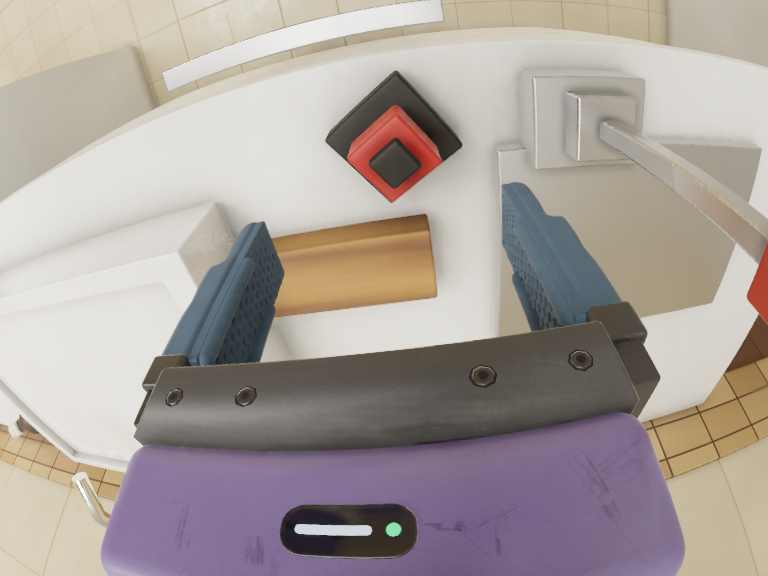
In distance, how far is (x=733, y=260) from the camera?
0.924 feet

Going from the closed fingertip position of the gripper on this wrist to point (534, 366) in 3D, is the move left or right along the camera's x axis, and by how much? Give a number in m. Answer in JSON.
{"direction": "right", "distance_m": 0.025}

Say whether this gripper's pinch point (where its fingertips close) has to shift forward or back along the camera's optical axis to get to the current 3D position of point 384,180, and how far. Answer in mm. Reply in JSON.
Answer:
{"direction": "forward", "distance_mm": 35}

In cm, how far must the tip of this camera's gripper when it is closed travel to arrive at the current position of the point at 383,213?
12.0

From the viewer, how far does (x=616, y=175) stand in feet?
0.75

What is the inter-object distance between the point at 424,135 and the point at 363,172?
0.133 feet

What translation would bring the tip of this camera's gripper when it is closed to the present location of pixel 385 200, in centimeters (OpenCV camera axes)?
(0.1, -3.8, 10.9)

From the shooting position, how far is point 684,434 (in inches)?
17.11

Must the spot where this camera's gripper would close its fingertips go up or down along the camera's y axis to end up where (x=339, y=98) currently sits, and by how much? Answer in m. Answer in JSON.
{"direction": "up", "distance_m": 0.095}

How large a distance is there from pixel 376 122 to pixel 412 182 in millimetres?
40

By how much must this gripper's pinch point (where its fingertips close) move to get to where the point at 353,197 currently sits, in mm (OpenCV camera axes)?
(-22, -40, 108)

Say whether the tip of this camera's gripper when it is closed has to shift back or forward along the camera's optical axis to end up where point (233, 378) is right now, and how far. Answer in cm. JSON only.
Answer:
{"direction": "back", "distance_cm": 8.2}

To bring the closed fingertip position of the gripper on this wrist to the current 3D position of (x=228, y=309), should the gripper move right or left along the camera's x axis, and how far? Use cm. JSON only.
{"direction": "left", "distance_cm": 4.7}

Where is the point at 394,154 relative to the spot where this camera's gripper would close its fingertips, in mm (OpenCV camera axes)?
(5, -42, 25)

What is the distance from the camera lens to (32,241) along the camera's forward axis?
27.7cm

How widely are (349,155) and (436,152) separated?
4.6cm

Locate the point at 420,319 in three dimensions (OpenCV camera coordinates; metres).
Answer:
(0.032, 0.028, 0.333)

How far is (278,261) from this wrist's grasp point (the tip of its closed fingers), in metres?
0.05

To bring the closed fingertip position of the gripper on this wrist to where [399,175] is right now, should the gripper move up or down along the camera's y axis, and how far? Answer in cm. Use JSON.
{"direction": "up", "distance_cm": 3.3}

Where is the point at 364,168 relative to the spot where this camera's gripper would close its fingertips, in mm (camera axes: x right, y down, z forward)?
(-11, -39, 38)
